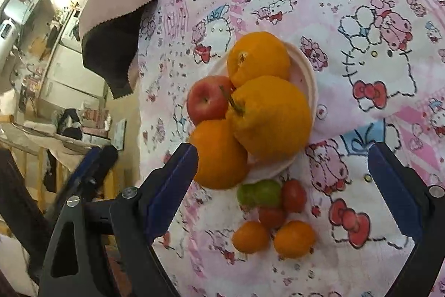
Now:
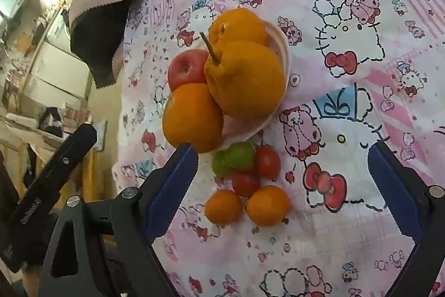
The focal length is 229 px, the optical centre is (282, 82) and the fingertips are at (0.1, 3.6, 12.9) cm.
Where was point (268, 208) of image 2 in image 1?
[294, 240]
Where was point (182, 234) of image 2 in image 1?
[209, 255]
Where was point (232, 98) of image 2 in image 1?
[257, 145]
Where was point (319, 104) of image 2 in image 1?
[347, 140]
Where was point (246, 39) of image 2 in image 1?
[267, 74]
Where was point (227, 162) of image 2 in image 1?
[253, 196]
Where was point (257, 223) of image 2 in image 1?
[283, 253]
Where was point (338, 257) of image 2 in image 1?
[358, 287]
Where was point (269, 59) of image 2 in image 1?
[293, 100]
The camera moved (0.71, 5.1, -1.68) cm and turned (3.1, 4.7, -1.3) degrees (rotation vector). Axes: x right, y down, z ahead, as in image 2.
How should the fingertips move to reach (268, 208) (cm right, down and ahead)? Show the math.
In image 1: (294, 240)
Lens distortion: too large to triangulate
Estimated depth ≈ 19.0 cm
Right of the camera ≈ -1.2 cm
Down from the camera ≈ 11.8 cm
Offset = (right, down, depth) - fingertips = (-1.2, 11.8, 19.0) - (0.1, 3.6, 12.9) = (-1.3, 8.2, 6.1) cm
If I closed now, would that point be between the fingertips? no
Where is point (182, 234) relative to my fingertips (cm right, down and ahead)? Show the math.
In image 1: (209, 255)
Lens distortion: too large to triangulate
Estimated depth ≈ 23.9 cm
Right of the camera ≈ -13.7 cm
Down from the camera ≈ 20.8 cm
Offset = (right, down, depth) - fingertips = (-13.7, 20.8, 23.9) - (0.1, 3.6, 12.9) = (-13.8, 17.2, 11.0) cm
If I closed now, would that point be between the fingertips? no
